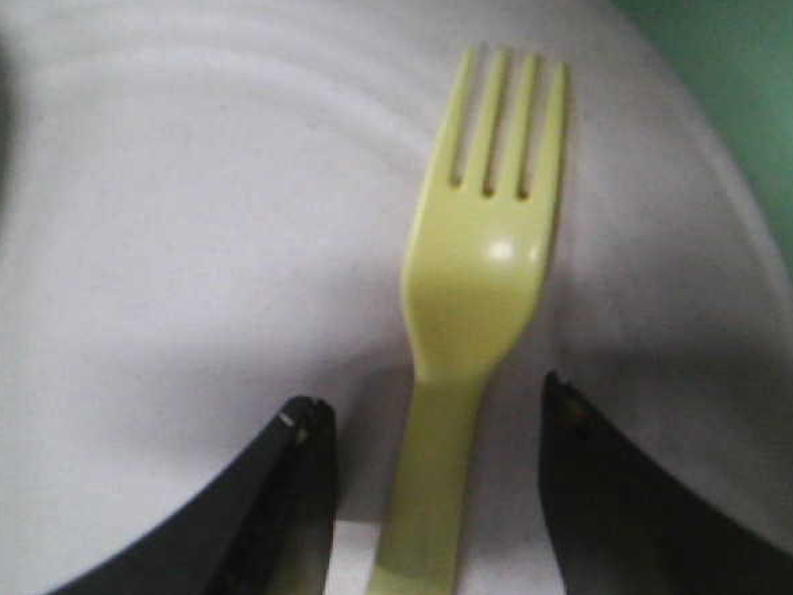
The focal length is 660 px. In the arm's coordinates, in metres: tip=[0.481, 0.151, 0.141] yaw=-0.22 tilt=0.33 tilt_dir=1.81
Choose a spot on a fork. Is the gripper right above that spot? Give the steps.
Fork: at (465, 331)
Where the gripper would land: (440, 437)
Offset right in the image ~ 0.006 m
Offset up in the image ~ 0.020 m
Image right, in the arm's axes = (cos(yaw), sin(yaw)) = (cos(-0.22), sin(-0.22)) = (0.976, -0.218)
Image up, in the arm's axes = (-sin(yaw), cos(yaw)) = (0.218, 0.976)
Move = offset right * image right + offset up * image up = 0.006 * (0.976, -0.218) + 0.020 * (0.218, 0.976) = (0.010, 0.018) m
Goal = tip + move = (0.481, 0.151) + (0.010, 0.018) = (0.491, 0.169) m
Distance to move = sqrt(0.010**2 + 0.018**2) = 0.021 m
Lined up (within 0.02 m)? 0.021 >= 0.02, so no
